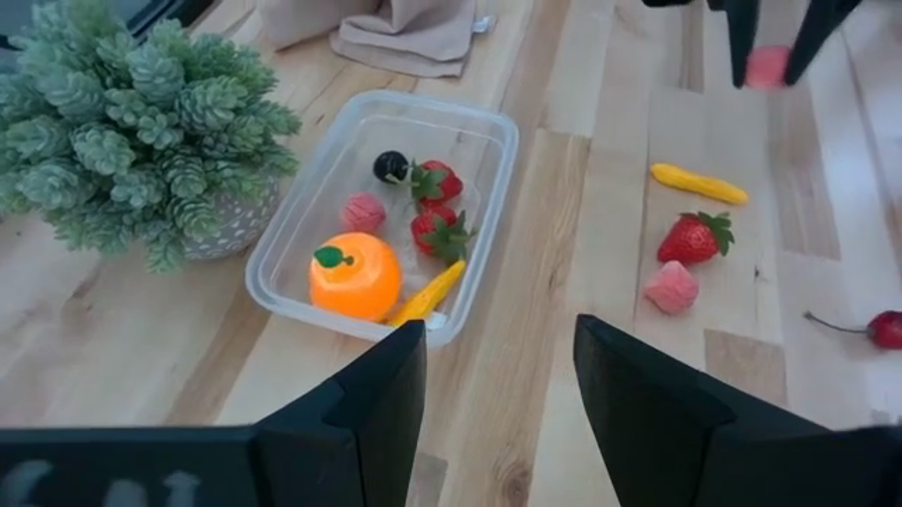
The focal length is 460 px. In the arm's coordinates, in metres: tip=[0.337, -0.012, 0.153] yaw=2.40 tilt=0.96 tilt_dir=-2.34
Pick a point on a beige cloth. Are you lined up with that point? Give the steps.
Beige cloth: at (405, 37)
Spot straight below the gripper: (465, 469)
Error right in the image ≈ -0.050 m
Error up in the image ≈ 0.351 m
Image right, in the arm's axes = (cos(yaw), sin(yaw)) = (cos(2.40), sin(2.40)) = (-0.737, 0.675)
Image up, in the arm's axes = (-sin(yaw), cos(yaw)) = (-0.675, -0.737)
Move = error right × image right + error up × image up = -0.050 × (-0.737, 0.675) + 0.351 × (-0.675, -0.737) = (-0.200, -0.292) m
New position = tip + move = (0.337, -0.012) + (-0.200, -0.292) = (0.137, -0.304) m
Length of the move = √((-0.200)² + (-0.292)²) = 0.354 m
Lined up (within 0.02 m)? 0.354 ≥ 0.02, so no
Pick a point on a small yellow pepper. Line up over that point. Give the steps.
Small yellow pepper: at (668, 173)
Spot straight below the gripper: (465, 469)
Error right in the image ≈ 0.152 m
Error up in the image ≈ 0.196 m
Image right, in the arm's axes = (cos(yaw), sin(yaw)) = (cos(2.40), sin(2.40)) = (-0.737, 0.675)
Image up, in the arm's axes = (-sin(yaw), cos(yaw)) = (-0.675, -0.737)
Move = error right × image right + error up × image up = 0.152 × (-0.737, 0.675) + 0.196 × (-0.675, -0.737) = (-0.244, -0.042) m
New position = tip + move = (0.337, -0.012) + (-0.244, -0.042) = (0.093, -0.054) m
Length of the move = √((-0.244)² + (-0.042)²) = 0.248 m
Lined up already (within 0.02 m)? 0.248 ≥ 0.02, so no
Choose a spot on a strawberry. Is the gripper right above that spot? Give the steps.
Strawberry: at (699, 237)
Spot straight below the gripper: (465, 469)
Error right in the image ≈ 0.146 m
Error up in the image ≈ 0.126 m
Image right, in the arm's axes = (cos(yaw), sin(yaw)) = (cos(2.40), sin(2.40)) = (-0.737, 0.675)
Image up, in the arm's axes = (-sin(yaw), cos(yaw)) = (-0.675, -0.737)
Move = error right × image right + error up × image up = 0.146 × (-0.737, 0.675) + 0.126 × (-0.675, -0.737) = (-0.193, 0.006) m
New position = tip + move = (0.337, -0.012) + (-0.193, 0.006) = (0.144, -0.006) m
Length of the move = √((-0.193)² + 0.006²) = 0.193 m
Lined up (within 0.02 m)? 0.193 ≥ 0.02, so no
